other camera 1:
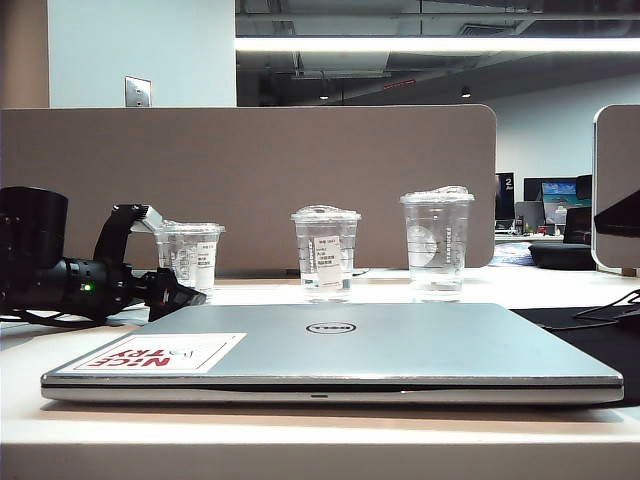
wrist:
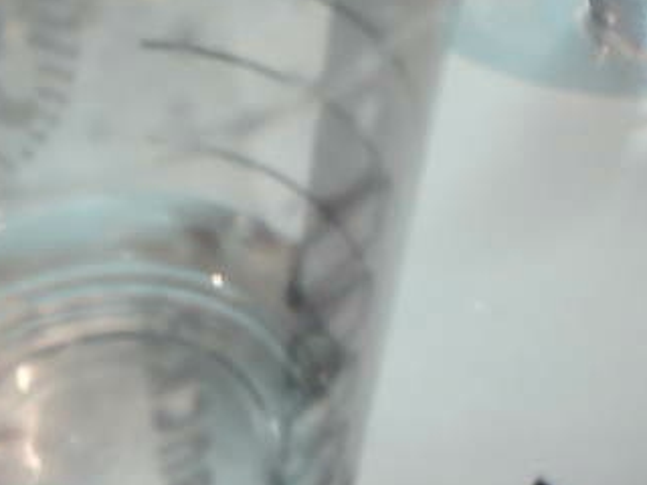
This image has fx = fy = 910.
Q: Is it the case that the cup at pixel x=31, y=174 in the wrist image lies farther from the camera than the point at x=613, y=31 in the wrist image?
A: No
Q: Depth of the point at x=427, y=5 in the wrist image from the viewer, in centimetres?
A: 24.6 cm
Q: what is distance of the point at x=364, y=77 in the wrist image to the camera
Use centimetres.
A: 21.9 cm
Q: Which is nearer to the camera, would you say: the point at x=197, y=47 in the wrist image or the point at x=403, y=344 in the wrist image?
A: The point at x=403, y=344 in the wrist image
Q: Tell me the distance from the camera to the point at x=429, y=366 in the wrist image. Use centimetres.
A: 15.3 cm
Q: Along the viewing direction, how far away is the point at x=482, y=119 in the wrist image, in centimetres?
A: 20.5 cm
